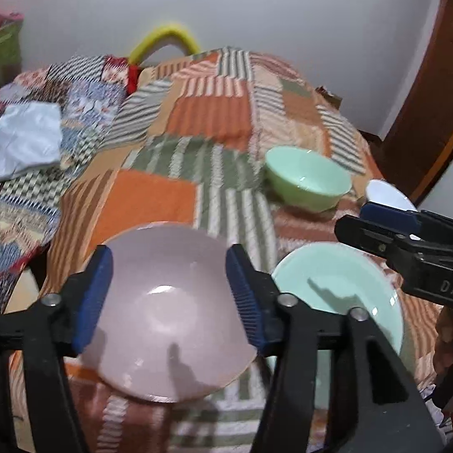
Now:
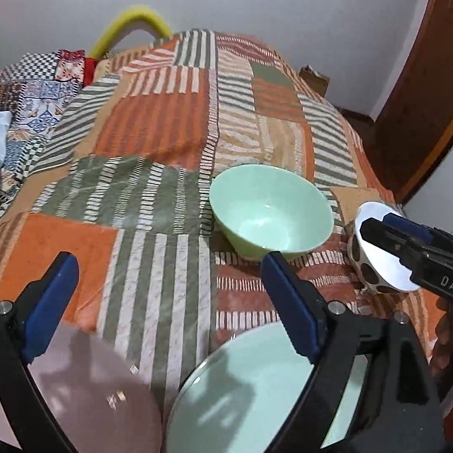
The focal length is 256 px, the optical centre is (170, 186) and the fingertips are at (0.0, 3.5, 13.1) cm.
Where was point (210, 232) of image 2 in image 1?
[264, 190]
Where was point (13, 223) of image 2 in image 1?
[104, 176]
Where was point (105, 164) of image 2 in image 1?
[178, 141]
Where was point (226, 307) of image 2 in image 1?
[285, 235]
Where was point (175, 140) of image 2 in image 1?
[228, 129]
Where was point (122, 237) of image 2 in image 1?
[201, 189]
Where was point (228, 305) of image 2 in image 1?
[285, 234]
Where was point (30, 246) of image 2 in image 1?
[123, 194]
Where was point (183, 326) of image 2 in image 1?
[257, 246]
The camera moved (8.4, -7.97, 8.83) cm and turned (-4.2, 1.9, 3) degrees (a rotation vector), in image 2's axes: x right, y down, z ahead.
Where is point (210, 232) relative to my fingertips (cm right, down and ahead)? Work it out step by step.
Same point in image 1: (264, 190)
Lens distortion: small
Corrected for the turn = (264, 190) rotated by (4.2, -1.9, -3) degrees = (254, 167)
Disparity in y = 167 - 232 = -65 px
Pixels from centre = 167 - 186 = -19 px
Depth = (focal length · move down - pixels from centre · move ahead) / disparity = (256 · (-7.97) - (-19) · 8.83) / (-65) = (-2040.32 - (-167.77)) / (-65) = -1872.55 / (-65) = 28.8 cm
Right of the camera = (x - centre x) · depth / focal length = (210 - 170) · 28.8 / 256 = 4.5 cm
Down from the camera = (y - centre y) · depth / focal length = (232 - 186) · 28.8 / 256 = 5.2 cm
Offset = (right, down, depth) - fingertips = (4.5, 5.2, 28.8) - (0.0, 3.5, 13.1) = (4.5, 1.7, 15.7) cm
If I closed now, would that point be between the fingertips? no
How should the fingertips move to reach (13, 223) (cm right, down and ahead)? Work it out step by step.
Same point in image 1: (104, 176)
Lens distortion: too large to triangulate
Estimated depth ≈ 27.0 cm
Right of the camera ≈ -19.4 cm
Down from the camera ≈ 4.6 cm
Offset = (right, down, depth) - fingertips = (-19.4, 4.6, 27.0) - (0.0, 3.5, 13.1) = (-19.4, 1.1, 13.9) cm
If I closed now, would that point be between the fingertips? no
